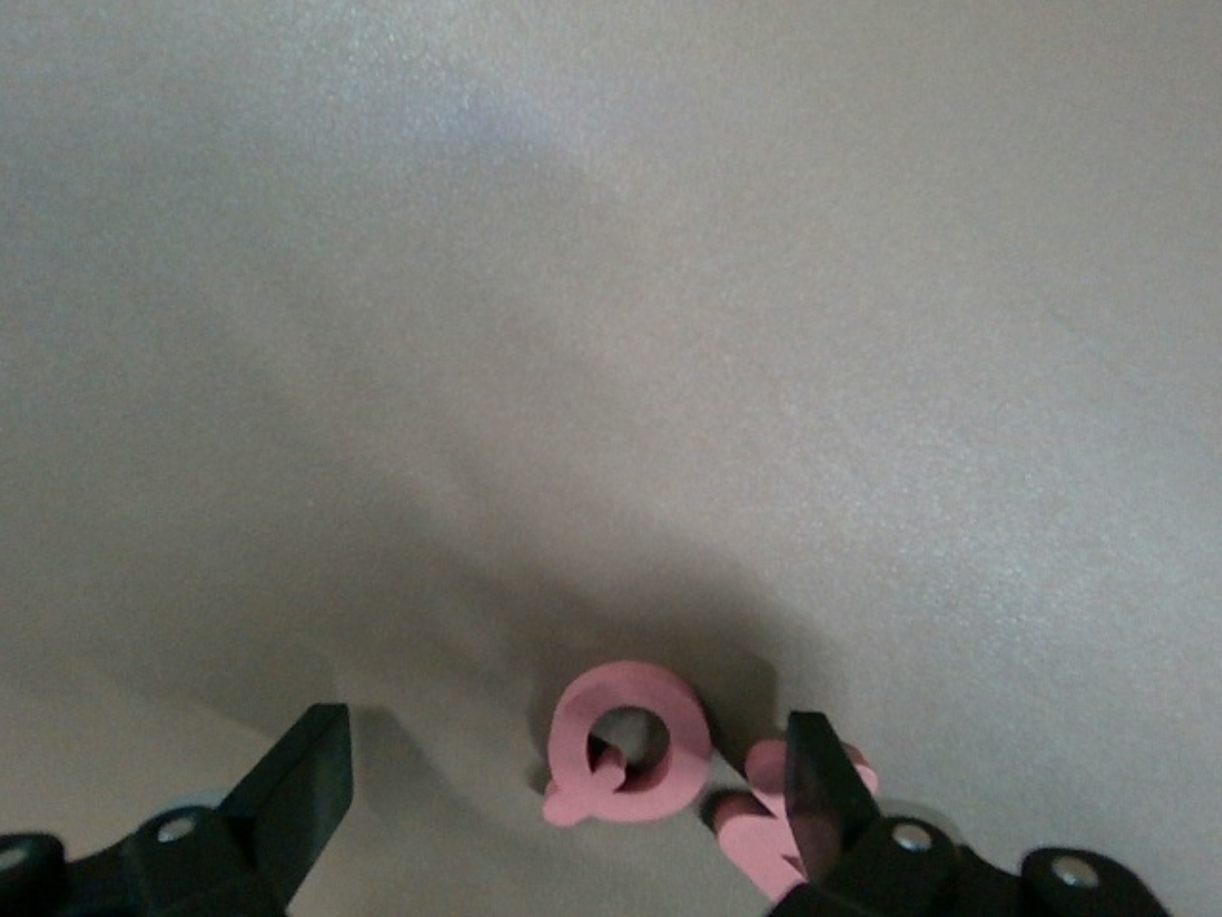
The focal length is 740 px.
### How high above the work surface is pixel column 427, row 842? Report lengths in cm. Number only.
0.0

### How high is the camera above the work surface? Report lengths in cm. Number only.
14.2

